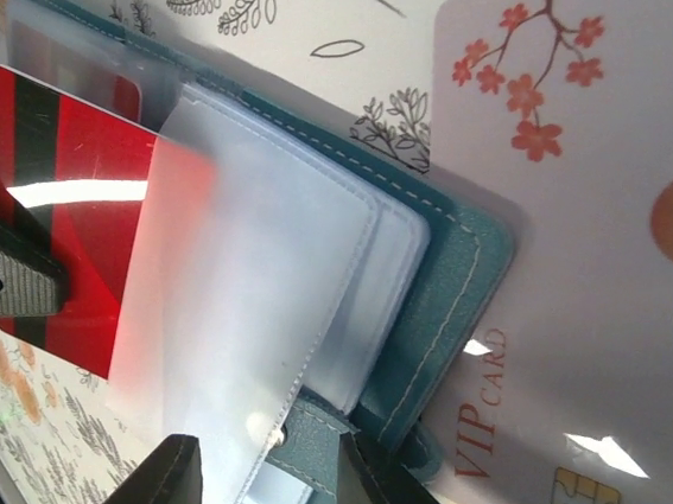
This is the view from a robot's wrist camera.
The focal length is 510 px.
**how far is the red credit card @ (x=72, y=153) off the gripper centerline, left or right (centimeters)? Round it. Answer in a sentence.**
The lateral shift required before the jaws line up with the red credit card @ (x=72, y=153) is 5 centimeters left.

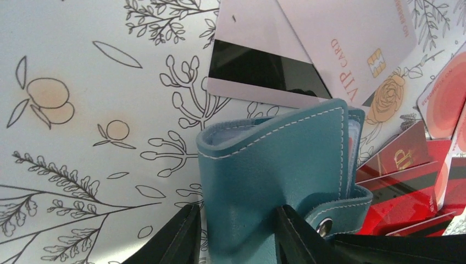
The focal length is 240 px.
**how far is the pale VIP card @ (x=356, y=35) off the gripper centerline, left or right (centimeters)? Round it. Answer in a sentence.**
The lateral shift required before the jaws line up with the pale VIP card @ (x=356, y=35) is 5 centimeters right.

